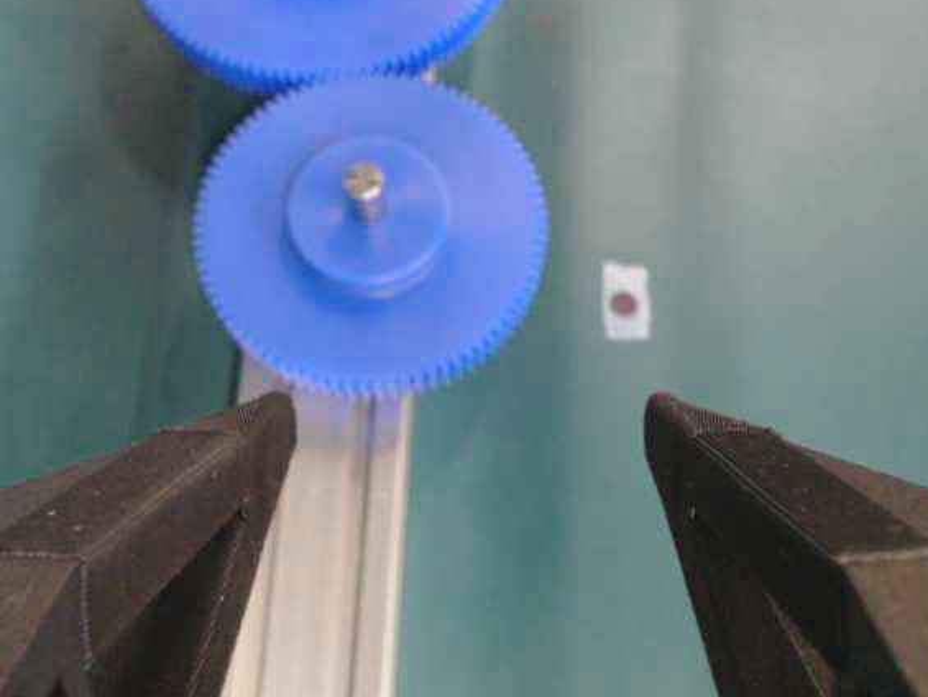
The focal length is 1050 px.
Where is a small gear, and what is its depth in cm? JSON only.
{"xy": [260, 38], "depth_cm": 38.5}
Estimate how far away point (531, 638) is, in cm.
36.2
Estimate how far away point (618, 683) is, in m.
0.358
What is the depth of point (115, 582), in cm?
10.1
